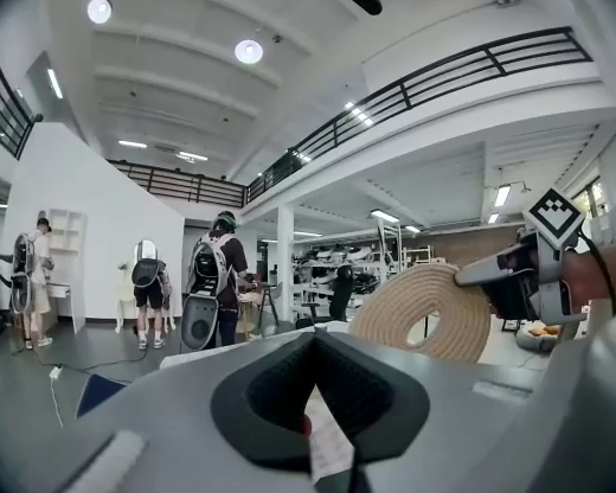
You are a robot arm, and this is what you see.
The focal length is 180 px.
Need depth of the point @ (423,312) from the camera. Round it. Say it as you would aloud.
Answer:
twenty-one centimetres
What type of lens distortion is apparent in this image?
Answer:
Wide-angle fisheye distortion
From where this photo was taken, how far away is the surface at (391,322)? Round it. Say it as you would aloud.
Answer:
twenty-two centimetres
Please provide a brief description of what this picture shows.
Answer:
A gripper-mounted camera views a spacious white workshop with a railed upper level, where several people wearing backpack-like gear stand in the background and a round, ridged tan mat is held up by another gripper on the right.
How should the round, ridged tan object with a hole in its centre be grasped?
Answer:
Pinch it firmly by its outer rim
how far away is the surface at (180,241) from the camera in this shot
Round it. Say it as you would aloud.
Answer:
three hundred five centimetres
